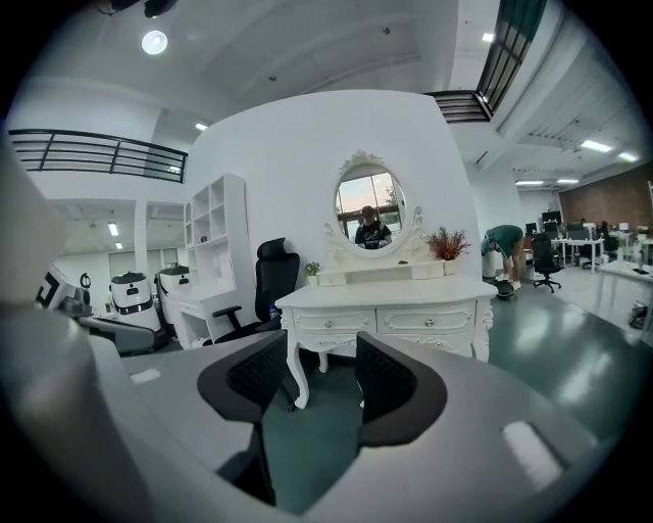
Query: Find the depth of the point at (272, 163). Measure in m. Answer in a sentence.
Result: The camera's distance to the point at (272, 163) comes out to 1.26m.
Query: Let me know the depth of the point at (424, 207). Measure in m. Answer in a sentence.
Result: The camera's distance to the point at (424, 207) comes out to 0.81m.
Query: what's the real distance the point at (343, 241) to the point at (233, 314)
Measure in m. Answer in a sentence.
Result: In the real scene, the point at (343, 241) and the point at (233, 314) are separated by 1.04m, point to point.
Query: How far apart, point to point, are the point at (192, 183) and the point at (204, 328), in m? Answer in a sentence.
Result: The Euclidean distance from the point at (192, 183) to the point at (204, 328) measures 2.24m.
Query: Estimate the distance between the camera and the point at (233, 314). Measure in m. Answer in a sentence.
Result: Relative to the camera, the point at (233, 314) sits at a depth of 1.11m.
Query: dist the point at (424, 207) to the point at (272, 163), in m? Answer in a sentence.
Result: The segment joining the point at (424, 207) and the point at (272, 163) has a length of 1.31m.
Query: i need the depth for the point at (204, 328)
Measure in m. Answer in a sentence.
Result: The estimated depth of the point at (204, 328) from the camera is 1.38m.
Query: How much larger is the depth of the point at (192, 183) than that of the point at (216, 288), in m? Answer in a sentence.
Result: Seen from the camera, the point at (192, 183) lies further off than the point at (216, 288) by about 0.52m.
